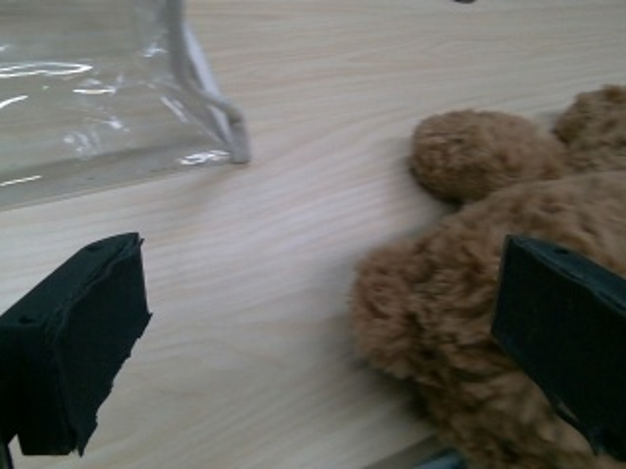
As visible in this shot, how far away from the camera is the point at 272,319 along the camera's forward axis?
213mm

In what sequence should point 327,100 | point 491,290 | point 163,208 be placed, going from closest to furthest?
point 491,290 → point 163,208 → point 327,100

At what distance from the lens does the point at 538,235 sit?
0.157m

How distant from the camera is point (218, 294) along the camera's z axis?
0.692ft

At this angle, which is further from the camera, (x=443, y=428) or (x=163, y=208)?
(x=163, y=208)

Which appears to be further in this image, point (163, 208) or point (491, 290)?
point (163, 208)

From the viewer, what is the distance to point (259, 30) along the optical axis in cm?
32.1

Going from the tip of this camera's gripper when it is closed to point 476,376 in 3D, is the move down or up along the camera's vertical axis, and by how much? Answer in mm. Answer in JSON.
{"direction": "down", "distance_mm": 45}

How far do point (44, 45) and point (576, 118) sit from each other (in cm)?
37.3

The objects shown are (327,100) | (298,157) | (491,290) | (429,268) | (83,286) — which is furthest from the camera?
(327,100)

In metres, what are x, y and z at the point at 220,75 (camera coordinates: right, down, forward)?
(-0.064, -0.109, 0.286)

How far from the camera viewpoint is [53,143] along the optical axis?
8.87 inches

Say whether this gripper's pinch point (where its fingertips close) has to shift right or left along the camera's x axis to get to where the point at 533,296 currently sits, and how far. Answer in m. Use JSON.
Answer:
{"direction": "right", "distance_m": 0.041}

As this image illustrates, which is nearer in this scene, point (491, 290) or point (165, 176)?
point (491, 290)

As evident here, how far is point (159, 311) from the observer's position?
19.8cm

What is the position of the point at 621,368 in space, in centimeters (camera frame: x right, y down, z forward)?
(4.6, 2.0, 6.7)

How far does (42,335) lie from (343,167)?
0.232 meters

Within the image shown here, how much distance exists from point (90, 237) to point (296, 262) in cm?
10.7

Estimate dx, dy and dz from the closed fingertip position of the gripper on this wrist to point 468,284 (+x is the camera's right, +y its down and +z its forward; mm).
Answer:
(58, 12, 53)

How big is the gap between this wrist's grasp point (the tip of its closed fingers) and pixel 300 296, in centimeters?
11.2

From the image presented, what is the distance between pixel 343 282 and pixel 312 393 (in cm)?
6.2

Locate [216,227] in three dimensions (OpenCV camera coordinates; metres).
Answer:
(-0.053, -0.004, 0.228)

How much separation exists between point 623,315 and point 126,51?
299mm

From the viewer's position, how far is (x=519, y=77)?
38.1cm

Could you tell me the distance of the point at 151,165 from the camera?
0.774 feet

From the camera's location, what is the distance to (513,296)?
9.0cm

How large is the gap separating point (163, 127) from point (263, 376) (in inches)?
6.16
